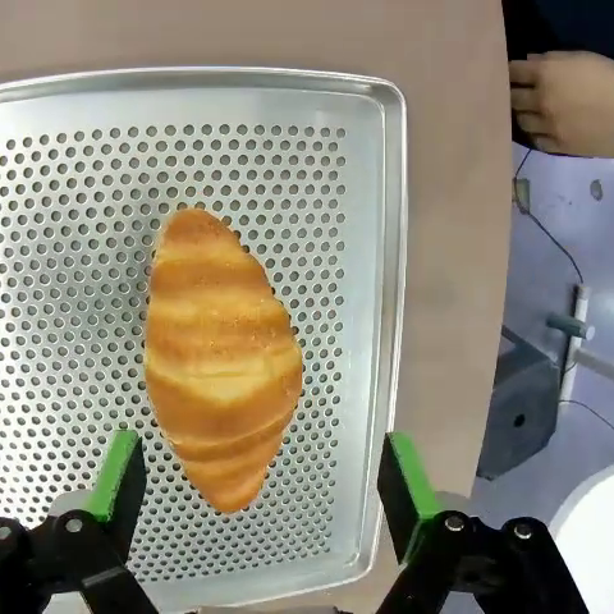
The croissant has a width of 6.6 cm.
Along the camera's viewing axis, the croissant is 17.6 cm out.
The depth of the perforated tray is 18.3 cm.
